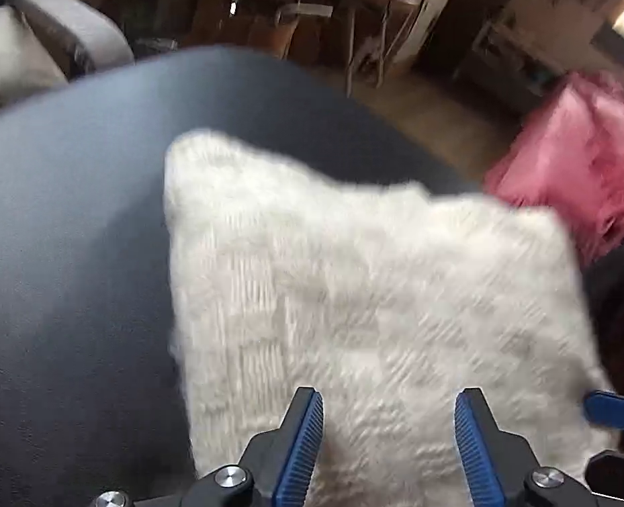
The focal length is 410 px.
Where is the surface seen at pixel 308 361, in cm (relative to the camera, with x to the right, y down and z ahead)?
(-0.2, 4.3, 16.0)

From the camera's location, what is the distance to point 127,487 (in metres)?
0.172

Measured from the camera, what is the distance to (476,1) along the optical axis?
7.004 feet

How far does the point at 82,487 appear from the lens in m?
0.164

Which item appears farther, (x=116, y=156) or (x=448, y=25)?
(x=448, y=25)

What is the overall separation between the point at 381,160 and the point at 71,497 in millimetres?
398

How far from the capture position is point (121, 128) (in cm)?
34.1

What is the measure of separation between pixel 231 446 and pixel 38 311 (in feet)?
0.540

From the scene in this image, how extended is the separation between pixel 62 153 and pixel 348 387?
30.7 cm

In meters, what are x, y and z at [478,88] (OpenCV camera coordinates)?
(1.030, -1.096, 2.367)

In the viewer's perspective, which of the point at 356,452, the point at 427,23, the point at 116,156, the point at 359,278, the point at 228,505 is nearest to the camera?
the point at 228,505

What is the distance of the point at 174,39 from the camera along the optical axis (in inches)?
41.58

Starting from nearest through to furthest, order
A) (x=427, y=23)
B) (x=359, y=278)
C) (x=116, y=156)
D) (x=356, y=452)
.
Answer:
(x=356, y=452) < (x=359, y=278) < (x=116, y=156) < (x=427, y=23)

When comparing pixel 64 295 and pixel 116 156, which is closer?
pixel 64 295

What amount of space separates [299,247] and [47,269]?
18.0cm

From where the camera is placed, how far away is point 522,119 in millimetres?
2293

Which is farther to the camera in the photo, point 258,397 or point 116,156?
point 116,156

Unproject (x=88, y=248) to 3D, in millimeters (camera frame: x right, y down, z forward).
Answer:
(-155, -6, 256)

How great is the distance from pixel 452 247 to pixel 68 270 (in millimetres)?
240

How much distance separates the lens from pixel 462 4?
2174 millimetres

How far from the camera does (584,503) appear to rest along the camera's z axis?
5.6 centimetres

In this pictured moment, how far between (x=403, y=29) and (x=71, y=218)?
6.251 ft

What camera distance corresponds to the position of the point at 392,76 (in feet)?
6.754
